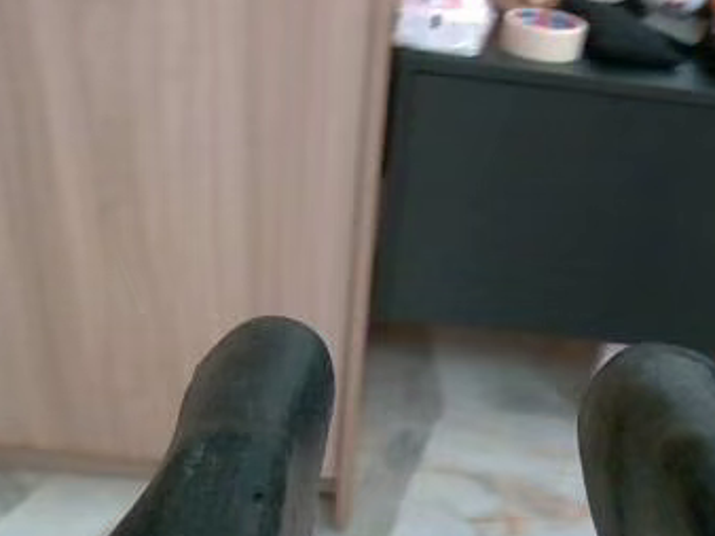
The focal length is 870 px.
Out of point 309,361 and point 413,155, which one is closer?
point 309,361

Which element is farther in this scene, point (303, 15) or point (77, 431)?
point (77, 431)

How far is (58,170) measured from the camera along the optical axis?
864mm

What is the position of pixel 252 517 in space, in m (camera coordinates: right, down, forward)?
(-0.008, 0.019, 0.065)

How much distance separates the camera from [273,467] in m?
0.072

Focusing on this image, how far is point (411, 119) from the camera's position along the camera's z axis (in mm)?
982

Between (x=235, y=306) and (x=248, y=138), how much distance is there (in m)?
0.192

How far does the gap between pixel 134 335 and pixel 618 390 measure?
2.982ft

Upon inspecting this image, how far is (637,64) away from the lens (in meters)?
0.992

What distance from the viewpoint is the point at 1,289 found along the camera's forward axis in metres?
0.942

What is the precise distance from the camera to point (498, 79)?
953 millimetres

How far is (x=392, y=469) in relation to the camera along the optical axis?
121.1 cm

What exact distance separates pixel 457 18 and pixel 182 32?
0.304 metres

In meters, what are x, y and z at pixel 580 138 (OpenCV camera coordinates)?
(0.253, -0.145, 0.977)

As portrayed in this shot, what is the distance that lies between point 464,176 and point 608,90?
184 millimetres

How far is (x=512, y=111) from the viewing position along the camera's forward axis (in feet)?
3.178

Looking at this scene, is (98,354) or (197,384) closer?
(197,384)

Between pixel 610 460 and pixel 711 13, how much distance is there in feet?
4.169

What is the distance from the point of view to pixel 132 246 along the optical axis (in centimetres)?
90.2

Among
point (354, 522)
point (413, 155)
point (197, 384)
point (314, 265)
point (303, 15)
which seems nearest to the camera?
point (197, 384)

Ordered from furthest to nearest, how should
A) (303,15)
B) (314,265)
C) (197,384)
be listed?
(314,265) > (303,15) > (197,384)

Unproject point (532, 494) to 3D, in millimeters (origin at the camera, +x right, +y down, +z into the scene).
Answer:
(247, 319, 1186)

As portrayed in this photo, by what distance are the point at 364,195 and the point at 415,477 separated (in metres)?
0.508
